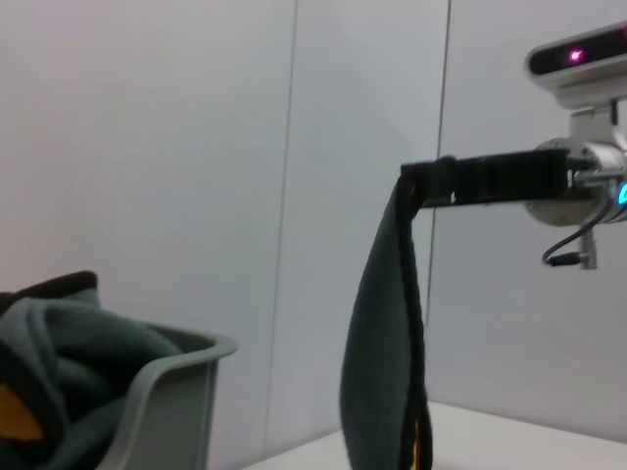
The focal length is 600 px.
depth of the surface at (341,122)	71.7 cm
greater camera distance (the surface at (317,352), the surface at (484,388))	the surface at (484,388)
the surface at (257,194) z distance from camera	60.0 cm
the surface at (263,444) camera depth	62.6 cm
